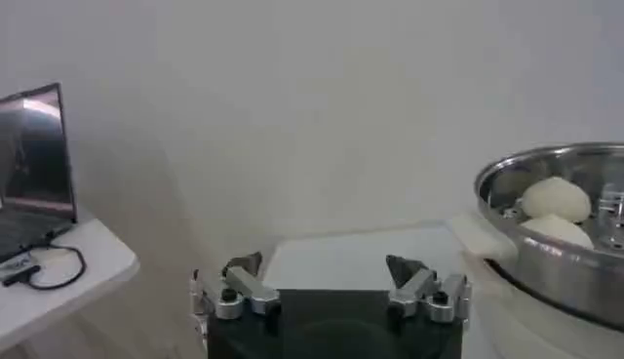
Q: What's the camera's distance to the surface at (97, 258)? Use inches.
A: 18.2 inches.
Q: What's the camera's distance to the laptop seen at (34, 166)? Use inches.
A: 26.0 inches.
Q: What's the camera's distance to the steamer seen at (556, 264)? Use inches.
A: 11.4 inches.
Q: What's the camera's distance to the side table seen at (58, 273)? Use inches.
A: 17.4 inches.
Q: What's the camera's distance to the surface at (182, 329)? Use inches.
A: 40.7 inches.
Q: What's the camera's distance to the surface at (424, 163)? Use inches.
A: 27.6 inches.
